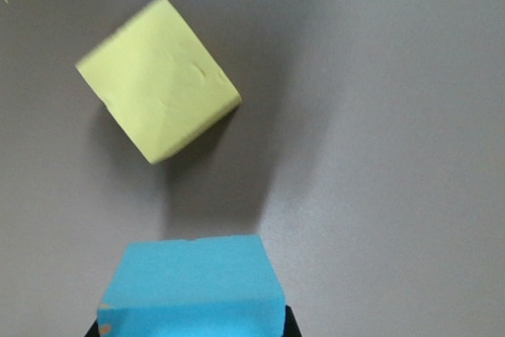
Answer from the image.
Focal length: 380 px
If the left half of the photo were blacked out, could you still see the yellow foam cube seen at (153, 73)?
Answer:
No.
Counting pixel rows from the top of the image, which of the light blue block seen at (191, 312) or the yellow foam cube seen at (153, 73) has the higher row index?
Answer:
The light blue block.
